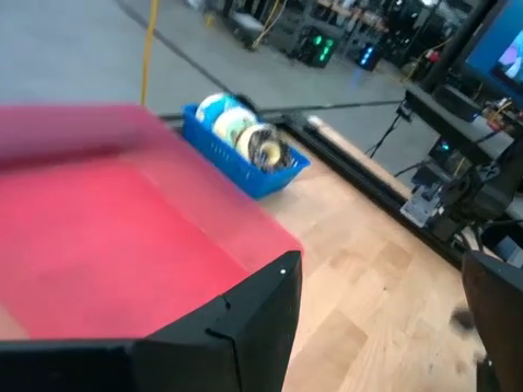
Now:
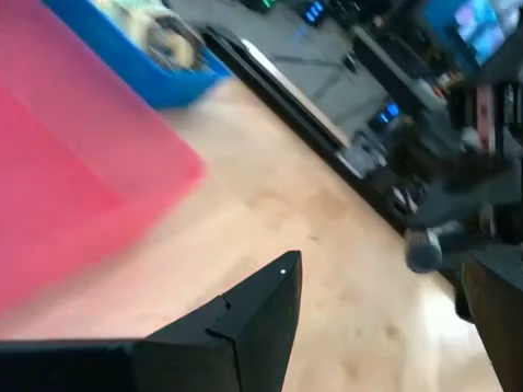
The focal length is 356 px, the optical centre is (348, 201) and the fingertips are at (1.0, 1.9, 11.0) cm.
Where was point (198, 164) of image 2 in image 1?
[291, 239]
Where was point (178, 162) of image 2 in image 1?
[277, 240]
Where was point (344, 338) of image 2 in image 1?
[418, 373]
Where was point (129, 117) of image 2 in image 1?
[241, 212]
